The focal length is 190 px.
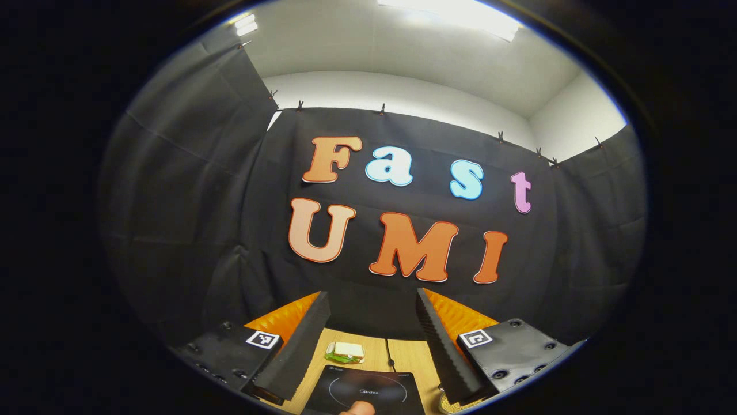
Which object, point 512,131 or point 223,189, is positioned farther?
point 512,131

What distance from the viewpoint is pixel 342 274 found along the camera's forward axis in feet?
2.505

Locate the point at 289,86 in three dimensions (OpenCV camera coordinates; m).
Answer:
(-1.149, -2.078, 1.960)

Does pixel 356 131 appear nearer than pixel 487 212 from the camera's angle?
No

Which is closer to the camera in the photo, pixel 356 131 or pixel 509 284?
pixel 509 284

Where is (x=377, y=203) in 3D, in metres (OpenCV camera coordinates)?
(0.046, -0.033, 0.833)

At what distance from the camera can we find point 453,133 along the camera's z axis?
945 millimetres

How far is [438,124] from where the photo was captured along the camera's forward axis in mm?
976

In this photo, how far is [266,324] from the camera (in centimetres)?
7.9

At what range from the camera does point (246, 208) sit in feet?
2.592

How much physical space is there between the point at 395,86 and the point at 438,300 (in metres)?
2.593

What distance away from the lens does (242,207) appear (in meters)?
0.775

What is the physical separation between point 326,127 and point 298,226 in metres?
0.708

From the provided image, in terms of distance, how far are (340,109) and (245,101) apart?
64.6 cm

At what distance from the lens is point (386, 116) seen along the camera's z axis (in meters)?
1.026

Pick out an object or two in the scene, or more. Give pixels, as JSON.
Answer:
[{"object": "sandwich", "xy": [346, 351]}]

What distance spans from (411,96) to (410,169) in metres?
1.725

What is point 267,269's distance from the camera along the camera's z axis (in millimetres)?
807
